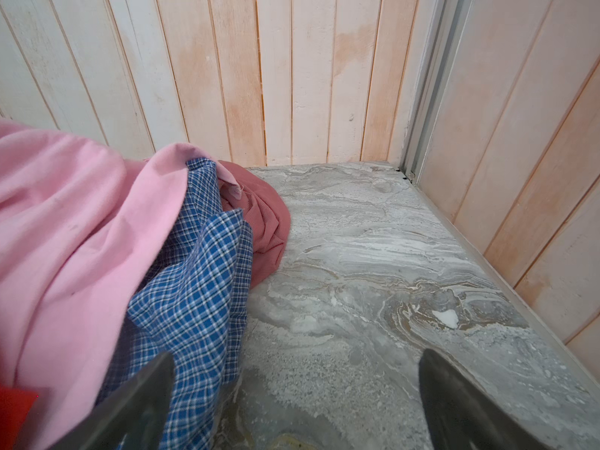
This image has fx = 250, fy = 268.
Question: how far past the spot at (107,278) is the spot at (272,196), depth-wise
I need it in cm.
Answer: around 19.3 cm

Question: Estimate depth: the spot at (482,191). I need it in cm.
Answer: around 34.3 cm

Question: distance camera the spot at (129,422)
I need it in cm.
Answer: around 6.0 cm

Question: Camera-to-spot at (542,138) range in cm?
Answer: around 26.5 cm

Question: delta depth the spot at (536,361) vs the spot at (22,342) in cm?
Answer: around 6.9 cm

